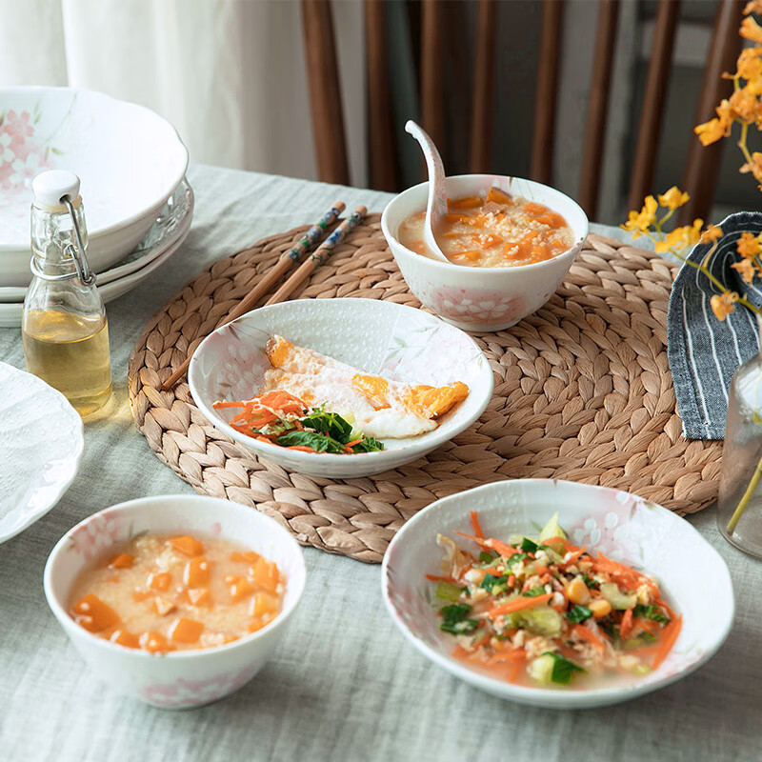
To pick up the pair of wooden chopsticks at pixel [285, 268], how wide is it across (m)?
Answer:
0.021
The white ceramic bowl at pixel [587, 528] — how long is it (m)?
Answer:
0.171
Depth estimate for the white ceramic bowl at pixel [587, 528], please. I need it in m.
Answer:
0.740
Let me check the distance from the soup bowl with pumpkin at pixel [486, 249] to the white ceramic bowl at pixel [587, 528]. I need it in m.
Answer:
0.245
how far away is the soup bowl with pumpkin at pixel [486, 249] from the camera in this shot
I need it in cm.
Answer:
92.4
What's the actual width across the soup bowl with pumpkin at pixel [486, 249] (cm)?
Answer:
12.2
